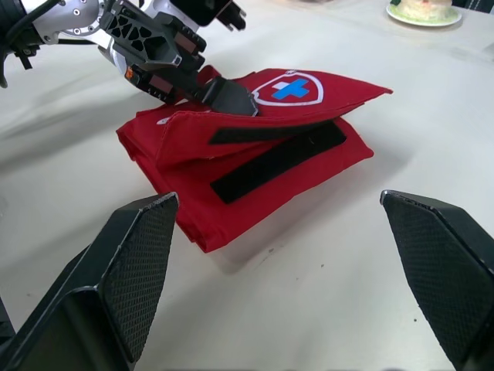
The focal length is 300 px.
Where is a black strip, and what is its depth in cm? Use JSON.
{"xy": [299, 148], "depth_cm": 24.6}
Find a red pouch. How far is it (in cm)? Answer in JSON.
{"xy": [234, 168], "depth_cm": 23.0}
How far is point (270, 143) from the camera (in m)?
0.243
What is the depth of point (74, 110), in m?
0.381
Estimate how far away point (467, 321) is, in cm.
6.3
